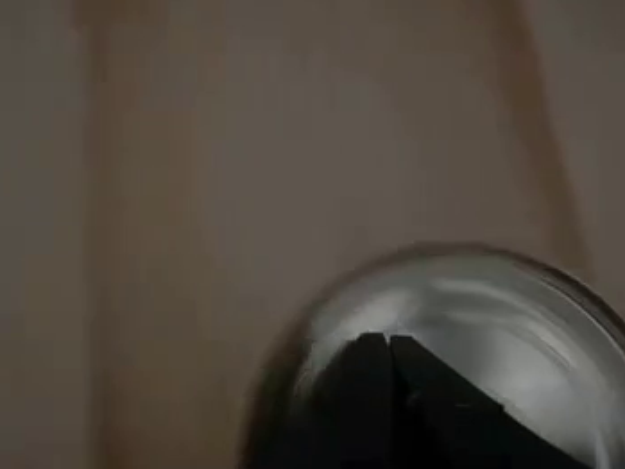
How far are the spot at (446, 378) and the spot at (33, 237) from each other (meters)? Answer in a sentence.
The vector from the spot at (446, 378) to the spot at (33, 237) has a length of 0.128 m.
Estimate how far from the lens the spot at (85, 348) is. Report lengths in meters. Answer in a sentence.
From where the picture was taken, the spot at (85, 348) is about 0.156 m away.
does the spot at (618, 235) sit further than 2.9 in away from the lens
Yes
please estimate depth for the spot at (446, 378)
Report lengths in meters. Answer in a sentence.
The spot at (446, 378) has a depth from the camera of 0.084 m.
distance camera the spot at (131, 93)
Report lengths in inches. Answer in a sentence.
Relative to the camera, the spot at (131, 93) sits at a depth of 7.0 in.
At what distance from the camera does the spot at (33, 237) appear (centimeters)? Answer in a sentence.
The estimated depth of the spot at (33, 237) from the camera is 16.5 cm.
